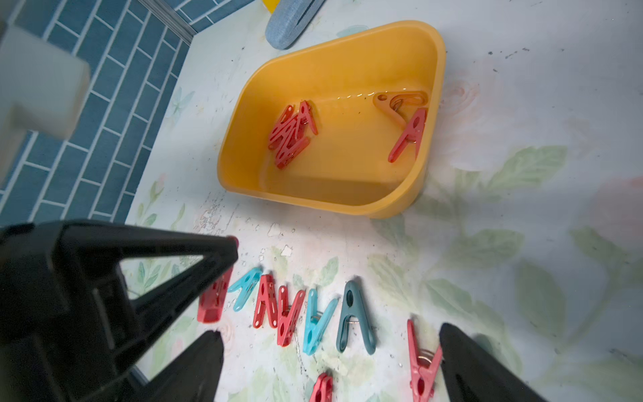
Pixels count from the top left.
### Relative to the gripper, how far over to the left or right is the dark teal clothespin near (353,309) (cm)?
right 2.6 cm

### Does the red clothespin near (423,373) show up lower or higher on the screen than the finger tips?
lower

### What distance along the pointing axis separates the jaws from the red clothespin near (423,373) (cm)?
roughly 3.8 cm

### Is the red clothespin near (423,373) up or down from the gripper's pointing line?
down

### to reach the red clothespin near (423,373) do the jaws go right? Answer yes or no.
yes

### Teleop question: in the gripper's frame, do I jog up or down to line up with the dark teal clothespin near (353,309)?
down

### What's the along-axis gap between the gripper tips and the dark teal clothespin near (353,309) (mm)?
roughly 83 mm

